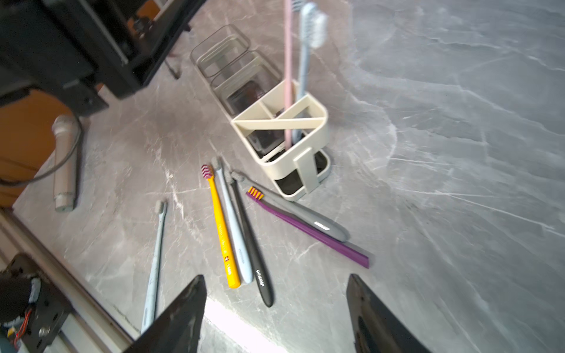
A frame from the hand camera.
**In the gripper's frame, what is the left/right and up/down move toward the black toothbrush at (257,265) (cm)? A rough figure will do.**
left 3 and down 13

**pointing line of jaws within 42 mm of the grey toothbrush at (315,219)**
no

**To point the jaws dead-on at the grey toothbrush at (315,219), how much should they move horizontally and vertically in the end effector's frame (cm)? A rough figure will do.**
right 5 and down 8

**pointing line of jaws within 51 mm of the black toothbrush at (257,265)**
no

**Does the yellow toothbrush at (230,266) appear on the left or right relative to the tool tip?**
left

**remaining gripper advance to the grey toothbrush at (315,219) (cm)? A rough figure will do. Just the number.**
14

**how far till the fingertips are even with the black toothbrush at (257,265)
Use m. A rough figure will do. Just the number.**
0.11

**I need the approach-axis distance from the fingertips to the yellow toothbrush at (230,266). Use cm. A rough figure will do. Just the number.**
12

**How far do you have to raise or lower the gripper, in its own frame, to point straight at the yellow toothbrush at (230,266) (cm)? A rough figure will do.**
down 13

